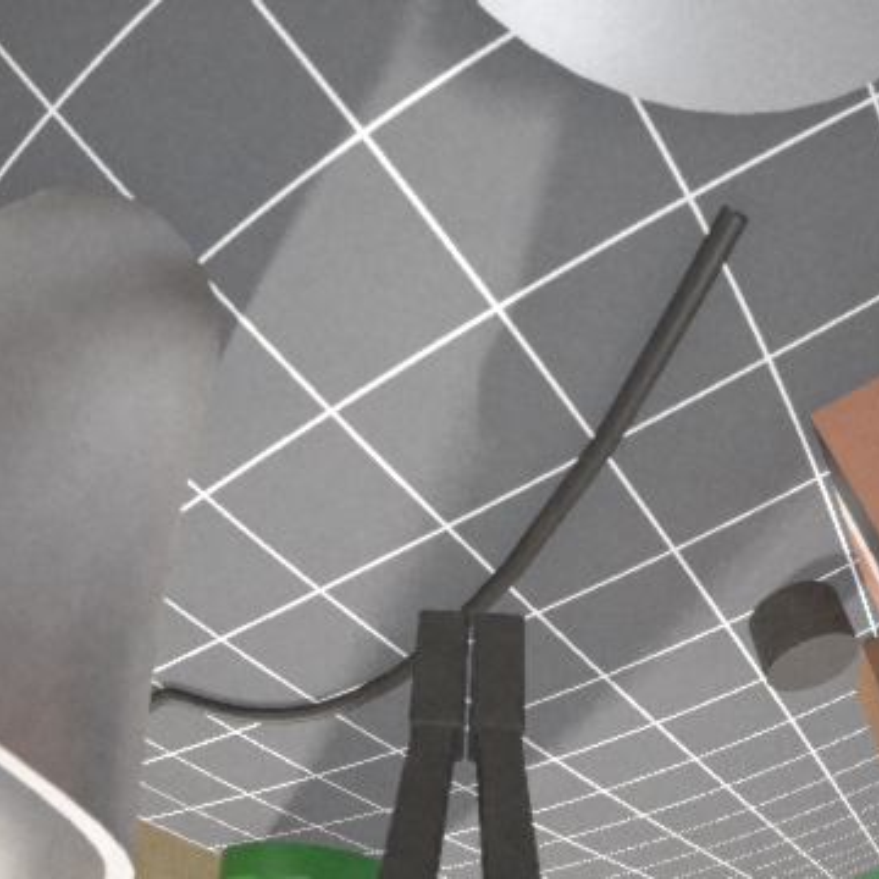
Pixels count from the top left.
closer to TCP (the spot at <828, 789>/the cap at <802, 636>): cap at <802, 636>
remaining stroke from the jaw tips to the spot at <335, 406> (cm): 3.8
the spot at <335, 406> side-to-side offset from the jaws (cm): 2.7 to the left
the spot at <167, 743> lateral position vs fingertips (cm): 11.3 to the left
